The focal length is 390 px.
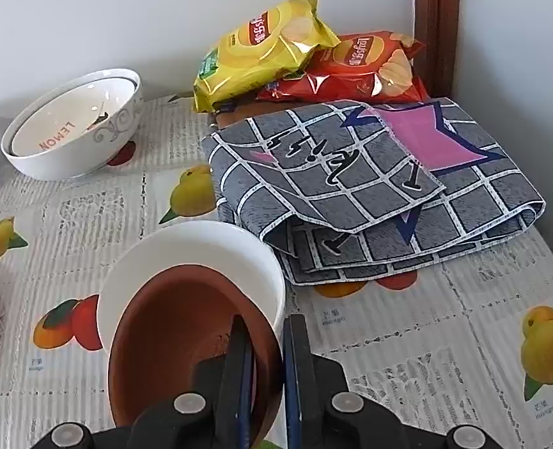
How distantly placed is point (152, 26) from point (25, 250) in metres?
0.345

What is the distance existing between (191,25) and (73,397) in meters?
0.485

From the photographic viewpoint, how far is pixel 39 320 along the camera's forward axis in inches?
11.81

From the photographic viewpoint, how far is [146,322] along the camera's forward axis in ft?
0.442

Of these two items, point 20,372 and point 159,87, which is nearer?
point 20,372

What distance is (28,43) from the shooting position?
44.7cm

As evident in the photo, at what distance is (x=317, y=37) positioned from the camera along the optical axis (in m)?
0.377

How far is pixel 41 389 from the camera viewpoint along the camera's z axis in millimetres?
256

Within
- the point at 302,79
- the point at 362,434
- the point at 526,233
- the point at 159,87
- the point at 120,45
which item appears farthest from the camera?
the point at 159,87

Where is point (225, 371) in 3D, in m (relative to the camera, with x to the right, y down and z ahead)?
(-0.012, 0.036, 0.090)

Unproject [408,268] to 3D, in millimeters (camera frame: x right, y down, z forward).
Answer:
(102, 34, 291)

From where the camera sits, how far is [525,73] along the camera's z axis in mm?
403

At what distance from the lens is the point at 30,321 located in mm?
300

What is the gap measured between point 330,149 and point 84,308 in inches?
10.19

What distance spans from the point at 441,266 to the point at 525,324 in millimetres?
85

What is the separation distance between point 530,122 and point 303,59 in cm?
30.5

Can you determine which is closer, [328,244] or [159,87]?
[328,244]

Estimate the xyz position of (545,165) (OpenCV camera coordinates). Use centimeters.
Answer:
(34.5, -7.7, 41.7)

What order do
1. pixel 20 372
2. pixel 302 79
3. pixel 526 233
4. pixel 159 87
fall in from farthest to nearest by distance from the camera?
pixel 159 87, pixel 302 79, pixel 526 233, pixel 20 372

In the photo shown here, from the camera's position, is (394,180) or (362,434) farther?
(394,180)

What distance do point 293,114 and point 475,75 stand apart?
1.087 ft

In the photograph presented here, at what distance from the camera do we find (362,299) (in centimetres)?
28.6

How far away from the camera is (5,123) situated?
51.4 centimetres
